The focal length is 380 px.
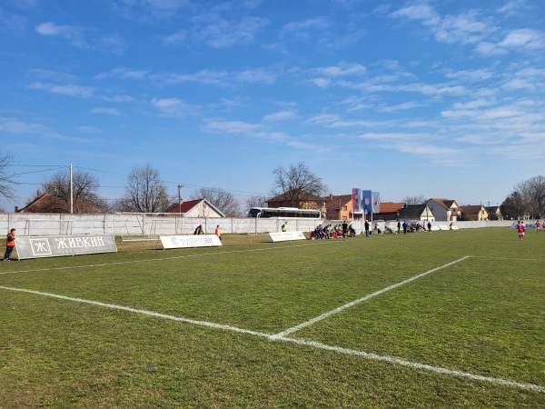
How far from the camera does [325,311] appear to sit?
736 centimetres

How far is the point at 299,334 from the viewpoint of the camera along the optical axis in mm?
5863

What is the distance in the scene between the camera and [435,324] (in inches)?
252

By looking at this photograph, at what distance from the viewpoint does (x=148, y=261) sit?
17609mm

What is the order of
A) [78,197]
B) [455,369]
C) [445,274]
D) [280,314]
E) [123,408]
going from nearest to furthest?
[123,408] → [455,369] → [280,314] → [445,274] → [78,197]

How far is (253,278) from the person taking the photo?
11.7 metres

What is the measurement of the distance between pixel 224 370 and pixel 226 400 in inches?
29.6

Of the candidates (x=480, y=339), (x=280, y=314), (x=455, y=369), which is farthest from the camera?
(x=280, y=314)

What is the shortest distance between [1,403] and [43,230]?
3463 centimetres

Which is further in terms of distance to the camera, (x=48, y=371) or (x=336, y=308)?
(x=336, y=308)

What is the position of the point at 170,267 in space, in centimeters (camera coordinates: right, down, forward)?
(-399, 247, 1491)

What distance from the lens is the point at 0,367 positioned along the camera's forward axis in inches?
181

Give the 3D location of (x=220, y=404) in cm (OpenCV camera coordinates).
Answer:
(-50, 191, 366)

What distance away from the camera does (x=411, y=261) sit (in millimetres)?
16719

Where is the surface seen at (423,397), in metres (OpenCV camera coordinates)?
(1.49, 1.90, 3.76)

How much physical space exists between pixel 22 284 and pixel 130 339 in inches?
289

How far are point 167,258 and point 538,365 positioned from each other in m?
16.5

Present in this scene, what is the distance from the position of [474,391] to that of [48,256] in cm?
2023

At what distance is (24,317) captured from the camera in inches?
276

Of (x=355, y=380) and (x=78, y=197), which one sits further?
(x=78, y=197)

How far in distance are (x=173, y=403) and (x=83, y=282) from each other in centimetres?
888

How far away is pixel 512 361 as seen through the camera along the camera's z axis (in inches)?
185

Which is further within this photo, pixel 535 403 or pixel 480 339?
pixel 480 339
